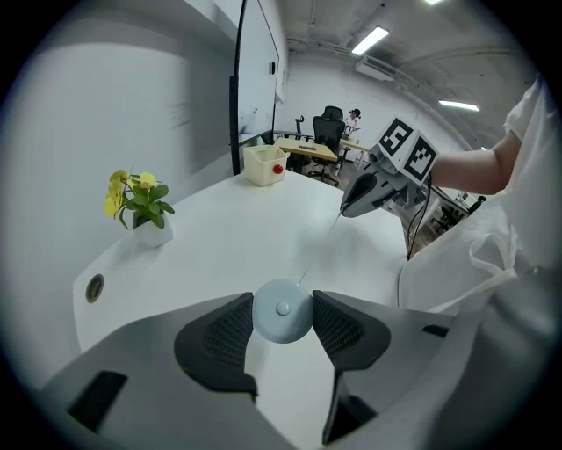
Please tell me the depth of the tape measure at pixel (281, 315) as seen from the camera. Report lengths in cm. 9.8 centimeters.
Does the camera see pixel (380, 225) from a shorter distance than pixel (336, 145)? Yes.
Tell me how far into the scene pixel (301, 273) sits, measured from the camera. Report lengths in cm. 21.5 centimeters.
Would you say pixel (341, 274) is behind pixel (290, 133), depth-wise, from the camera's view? No.
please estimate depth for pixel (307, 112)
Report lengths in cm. 310.5 centimeters.
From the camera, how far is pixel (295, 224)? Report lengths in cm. 30.2 centimeters.
